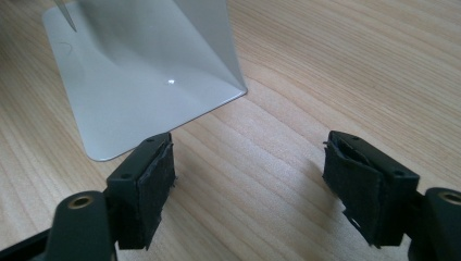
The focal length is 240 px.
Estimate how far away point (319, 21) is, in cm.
16.0
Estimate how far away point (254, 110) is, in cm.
12.4
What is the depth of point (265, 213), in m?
0.098
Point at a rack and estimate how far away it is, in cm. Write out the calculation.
Location: (147, 82)
Edges: (65, 88), (231, 32)
Size in the image = √((231 - 65)² + (88 - 32)²) = 175 px
Real size ≈ 10.3 cm
Distance from the camera = focal length × real size / size in the image = 240 × 10.3 / 175 = 14.1 cm
